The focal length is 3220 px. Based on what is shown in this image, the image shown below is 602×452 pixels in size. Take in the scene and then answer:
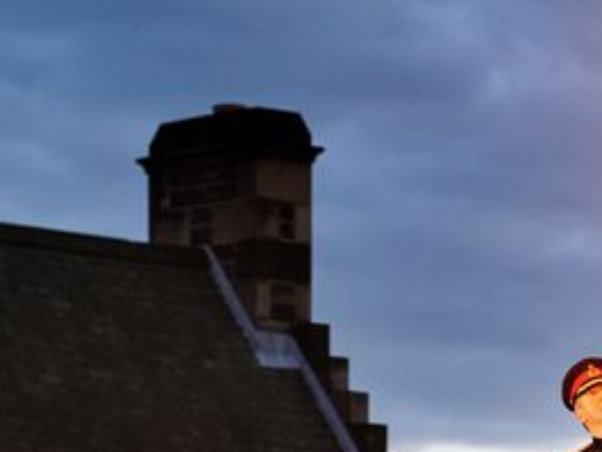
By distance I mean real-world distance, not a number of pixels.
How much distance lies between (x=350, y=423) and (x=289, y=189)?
3.03 m

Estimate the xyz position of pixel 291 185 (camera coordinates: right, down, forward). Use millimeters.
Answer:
(-90, -408, 32240)

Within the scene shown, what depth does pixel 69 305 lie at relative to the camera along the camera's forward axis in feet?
98.5

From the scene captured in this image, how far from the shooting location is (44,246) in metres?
30.8

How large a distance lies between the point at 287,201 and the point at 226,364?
2408 millimetres

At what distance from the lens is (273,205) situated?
105 feet

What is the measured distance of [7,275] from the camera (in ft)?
98.6

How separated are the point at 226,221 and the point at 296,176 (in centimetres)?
86

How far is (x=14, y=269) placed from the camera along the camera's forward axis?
30.2 meters

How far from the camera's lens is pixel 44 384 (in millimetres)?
28183

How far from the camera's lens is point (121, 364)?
29290mm

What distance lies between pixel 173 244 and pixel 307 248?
1.50 meters

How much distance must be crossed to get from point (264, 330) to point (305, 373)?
709 millimetres

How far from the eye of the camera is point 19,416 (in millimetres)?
27415

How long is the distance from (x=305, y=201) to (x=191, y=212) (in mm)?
1354

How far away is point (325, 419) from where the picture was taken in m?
30.3

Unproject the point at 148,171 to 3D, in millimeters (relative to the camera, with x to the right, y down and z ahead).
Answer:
(-1590, -569, 33802)

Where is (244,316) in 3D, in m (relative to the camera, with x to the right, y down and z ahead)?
(-0.55, 0.88, 31.34)
